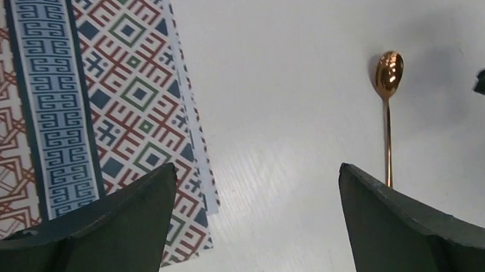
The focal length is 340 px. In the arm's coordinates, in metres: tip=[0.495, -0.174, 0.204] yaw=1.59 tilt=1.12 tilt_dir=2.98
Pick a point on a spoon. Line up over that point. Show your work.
Spoon: at (390, 68)
Spot straight below the gripper: (190, 187)
Offset right in the image ≈ 0.221 m
Offset up in the image ≈ 0.138 m
Image right, in the arm's axes = (cos(yaw), sin(yaw)) = (cos(1.59), sin(1.59)) = (-0.019, 1.000)
Image up, in the arm's axes = (-sin(yaw), cos(yaw)) = (-1.000, -0.019)
Move = offset right × image right + offset up × image up = 0.221 × (-0.019, 1.000) + 0.138 × (-1.000, -0.019) = (-0.142, 0.218) m
New position = tip + move = (0.495, -0.174) + (-0.142, 0.218) = (0.353, 0.044) m
Distance to move = √((-0.142)² + 0.218²) = 0.260 m
Lined up before the move (within 0.02 m)? 0.260 ≥ 0.02, so no
